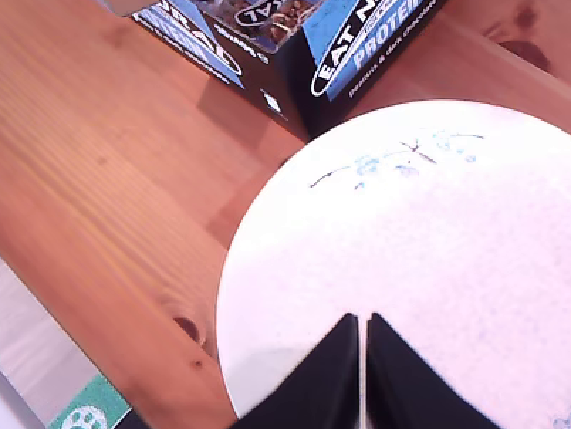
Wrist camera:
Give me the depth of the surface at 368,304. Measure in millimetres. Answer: roughly 304mm
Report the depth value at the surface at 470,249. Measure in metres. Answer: roughly 0.301m
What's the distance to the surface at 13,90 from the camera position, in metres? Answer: roughly 0.430m
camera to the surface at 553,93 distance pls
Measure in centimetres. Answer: roughly 33.2cm
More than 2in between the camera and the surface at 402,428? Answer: yes
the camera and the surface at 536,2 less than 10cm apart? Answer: no
